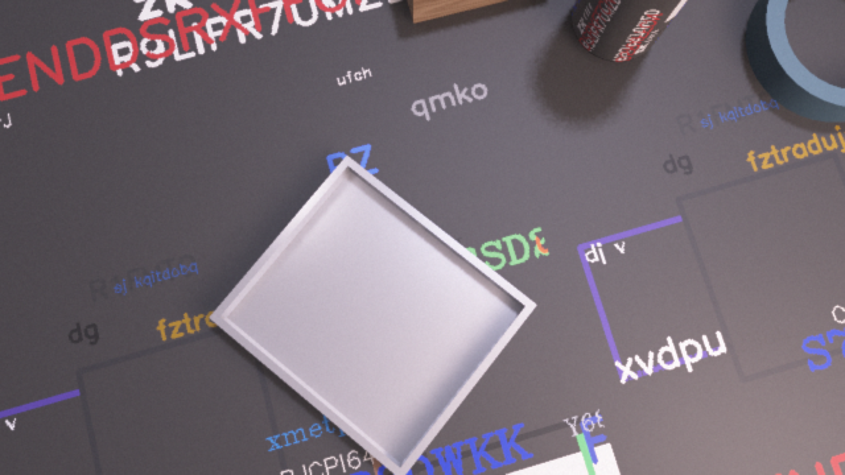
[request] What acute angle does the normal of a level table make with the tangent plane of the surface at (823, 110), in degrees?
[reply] 0
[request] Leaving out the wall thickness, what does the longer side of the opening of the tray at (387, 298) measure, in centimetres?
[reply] 12.4
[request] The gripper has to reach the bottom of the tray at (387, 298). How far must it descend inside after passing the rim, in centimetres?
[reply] 1.2
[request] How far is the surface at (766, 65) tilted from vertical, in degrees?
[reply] 0
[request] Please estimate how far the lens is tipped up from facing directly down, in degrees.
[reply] 9
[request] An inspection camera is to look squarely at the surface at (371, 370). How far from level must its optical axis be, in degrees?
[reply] 90
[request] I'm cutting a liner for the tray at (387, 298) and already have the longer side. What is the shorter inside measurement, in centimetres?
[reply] 10.7
